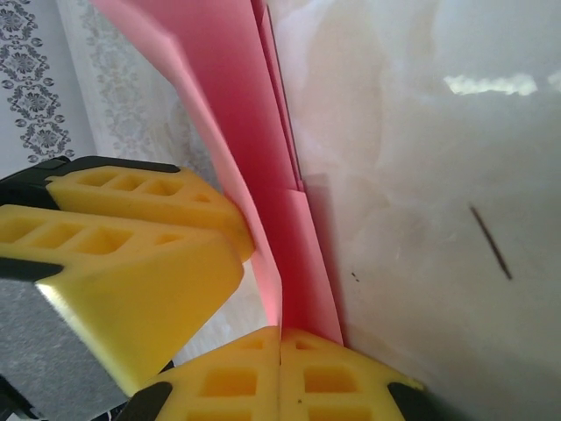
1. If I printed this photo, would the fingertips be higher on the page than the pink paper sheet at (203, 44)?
no
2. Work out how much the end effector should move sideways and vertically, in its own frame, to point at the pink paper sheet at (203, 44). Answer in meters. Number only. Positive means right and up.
[-0.018, 0.073]
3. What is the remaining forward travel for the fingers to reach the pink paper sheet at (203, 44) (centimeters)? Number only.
1.6
